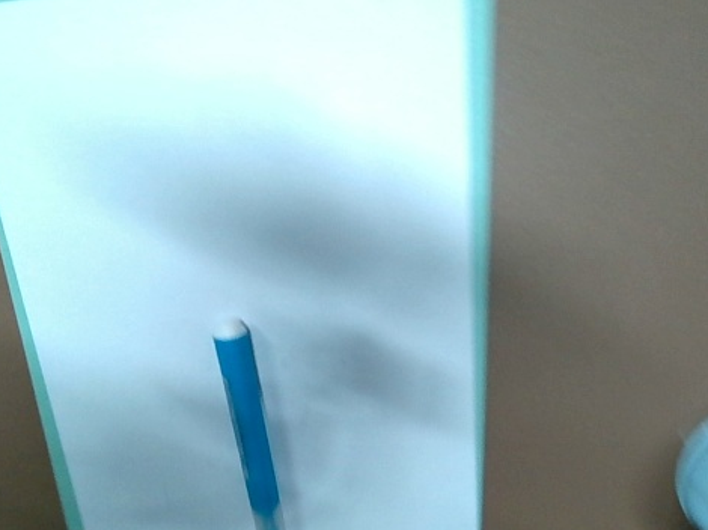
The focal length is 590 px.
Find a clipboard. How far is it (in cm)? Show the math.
Pixel: (276, 204)
Endpoints: (11, 289), (485, 289)
Apparent size = 485 − 11 = 474 px
True size ≈ 22.2 cm
Depth = focal length × true size / apparent size = 590 × 22.2 / 474 = 27.6 cm
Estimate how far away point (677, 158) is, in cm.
24.4
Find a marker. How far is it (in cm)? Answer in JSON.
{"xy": [249, 428], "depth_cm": 27.7}
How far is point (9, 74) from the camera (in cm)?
24.6
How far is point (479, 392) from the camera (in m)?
0.281
